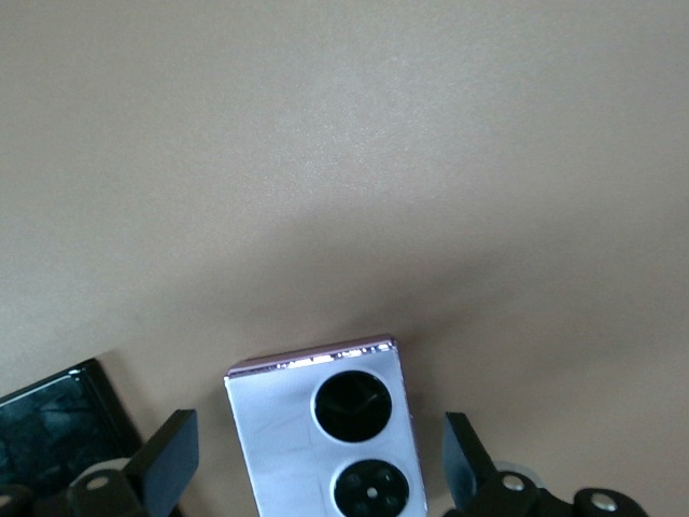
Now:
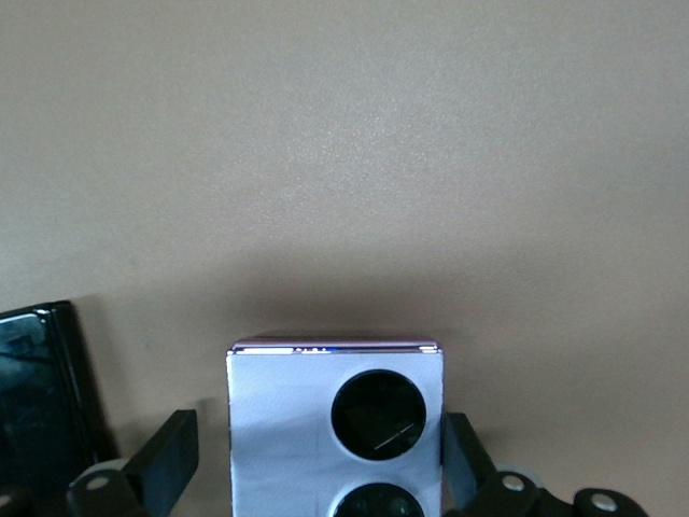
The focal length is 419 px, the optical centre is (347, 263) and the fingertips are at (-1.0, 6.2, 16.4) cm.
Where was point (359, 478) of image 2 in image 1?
[348, 458]
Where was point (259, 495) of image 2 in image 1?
[273, 484]
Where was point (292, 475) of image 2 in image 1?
[295, 465]
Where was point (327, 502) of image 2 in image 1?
[327, 481]
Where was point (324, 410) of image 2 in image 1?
[309, 409]
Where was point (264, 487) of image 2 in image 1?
[275, 477]
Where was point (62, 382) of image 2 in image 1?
[103, 423]
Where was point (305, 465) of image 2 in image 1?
[303, 455]
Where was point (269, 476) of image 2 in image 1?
[277, 468]
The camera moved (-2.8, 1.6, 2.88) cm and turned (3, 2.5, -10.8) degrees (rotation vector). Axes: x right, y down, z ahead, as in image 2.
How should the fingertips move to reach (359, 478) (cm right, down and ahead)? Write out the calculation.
Match in image 1: (348, 458)
Lens distortion: small
Corrected for the turn = (348, 458) rotated by (-3, -2.5, 10.8) degrees = (290, 481)
Parallax in x = 290 - 359 = -69 px
Pixels from centre = 290 - 347 = -57 px
Depth = (focal length × move right - pixels from centre × move ahead) / parallax = (419 × (-2.8) - (-57) × 2.88) / (-69) = (-1173.2 - (-164.16)) / (-69) = -1009.04 / (-69) = 14.6 cm
Right of the camera = (x - centre x) × depth / focal length = (359 - 347) × 14.6 / 419 = 0.4 cm
Down from the camera = (y - centre y) × depth / focal length = (478 - 263) × 14.6 / 419 = 7.5 cm
From the fingertips = (right, down, depth) - fingertips = (0.4, 7.5, 14.6) - (-1.0, 6.2, 16.4) = (1.4, 1.3, -1.8) cm
Would the fingertips close on that exact spot? maybe
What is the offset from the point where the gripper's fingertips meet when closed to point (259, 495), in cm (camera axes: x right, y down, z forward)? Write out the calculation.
Match in image 1: (273, 484)
Lens distortion: small
Corrected for the turn = (273, 484) rotated by (-3, -2.5, 10.8) degrees = (208, 495)
Parallax in x = 208 - 259 = -51 px
Pixels from centre = 208 - 347 = -139 px
Depth = (focal length × move right - pixels from centre × move ahead) / parallax = (419 × (-2.8) - (-139) × 2.88) / (-51) = (-1173.2 - (-400.32)) / (-51) = -772.88 / (-51) = 15.2 cm
Right of the camera = (x - centre x) × depth / focal length = (259 - 347) × 15.2 / 419 = -3.2 cm
Down from the camera = (y - centre y) × depth / focal length = (495 - 263) × 15.2 / 419 = 8.4 cm
From the fingertips = (right, down, depth) - fingertips = (-3.2, 8.4, 15.2) - (-1.0, 6.2, 16.4) = (-2.2, 2.2, -1.2) cm
Would the fingertips close on that exact spot? no
